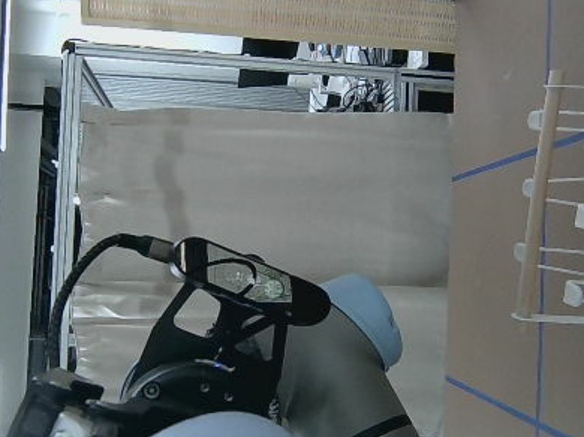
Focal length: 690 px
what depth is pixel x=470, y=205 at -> Roughly 130.3 centimeters from the viewpoint.
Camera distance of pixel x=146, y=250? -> Pixel x=146, y=250 sits about 37.1 centimeters away.
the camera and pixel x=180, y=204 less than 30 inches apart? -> No
